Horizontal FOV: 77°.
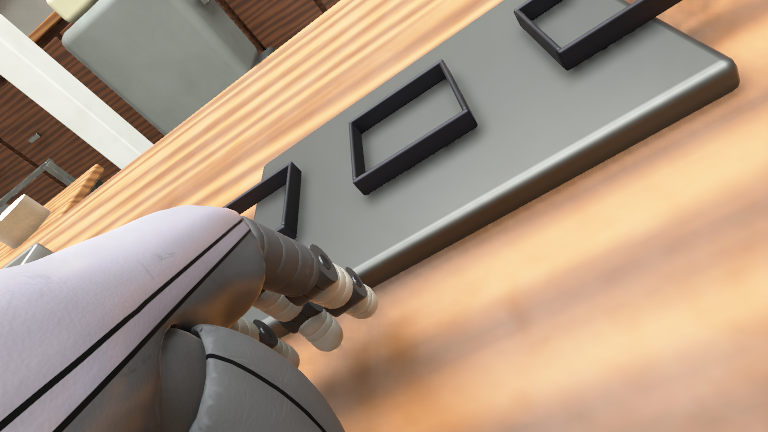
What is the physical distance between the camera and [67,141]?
4.327 m

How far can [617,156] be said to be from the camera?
198 mm

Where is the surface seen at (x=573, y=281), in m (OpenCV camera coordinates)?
(0.068, 0.023, 0.173)

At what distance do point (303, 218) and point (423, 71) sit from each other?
11.7cm

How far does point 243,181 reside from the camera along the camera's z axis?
0.430m

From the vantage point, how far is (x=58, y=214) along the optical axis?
1685 millimetres

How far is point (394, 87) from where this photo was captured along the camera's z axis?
339mm

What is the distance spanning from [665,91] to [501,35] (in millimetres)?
130

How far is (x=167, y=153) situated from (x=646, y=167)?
63.7cm

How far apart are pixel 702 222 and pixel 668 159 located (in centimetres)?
3.4

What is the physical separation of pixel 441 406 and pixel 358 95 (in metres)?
0.290

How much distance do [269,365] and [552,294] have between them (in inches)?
4.90

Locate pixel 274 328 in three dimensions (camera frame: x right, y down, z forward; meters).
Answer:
(-0.056, 0.057, 0.246)

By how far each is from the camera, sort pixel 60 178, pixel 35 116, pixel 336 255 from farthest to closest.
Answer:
pixel 35 116
pixel 60 178
pixel 336 255

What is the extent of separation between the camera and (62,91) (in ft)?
9.497

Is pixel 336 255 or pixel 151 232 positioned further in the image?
pixel 336 255

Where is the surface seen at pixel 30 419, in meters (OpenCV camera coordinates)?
(-0.035, 0.020, 0.048)

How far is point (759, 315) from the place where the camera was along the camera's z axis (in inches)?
5.21

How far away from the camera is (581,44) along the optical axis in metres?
0.224

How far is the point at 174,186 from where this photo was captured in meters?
0.548

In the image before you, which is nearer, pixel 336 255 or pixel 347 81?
pixel 336 255

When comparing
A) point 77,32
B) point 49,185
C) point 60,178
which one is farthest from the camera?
point 49,185
